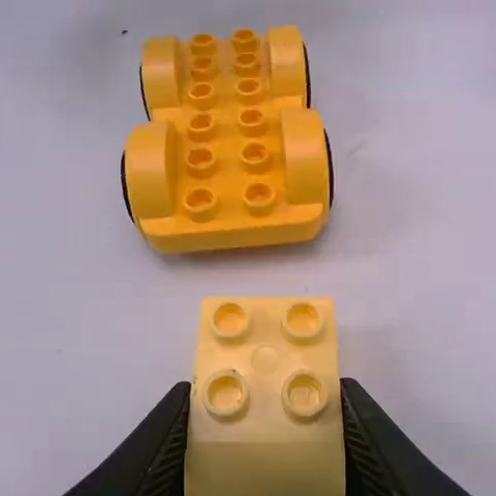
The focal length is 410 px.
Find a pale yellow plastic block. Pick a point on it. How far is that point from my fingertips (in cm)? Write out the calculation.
Where the fingertips would meet: at (269, 403), depth ≈ 9.5 cm
Pale yellow plastic block: at (266, 426), depth ≈ 8.2 cm
Forward = object depth - fingertip depth = 8.2 - 9.5 = -1.3 cm
Right of the fingertips ≈ -0.1 cm
Down from the fingertips ≈ 0.0 cm
Distance = √(forward² + right² + down²) = √((-1.3)² + (-0.1)² + 0.0²) = 1.3 cm
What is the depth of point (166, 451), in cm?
6.7
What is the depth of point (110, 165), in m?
0.16
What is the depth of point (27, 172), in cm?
15.7
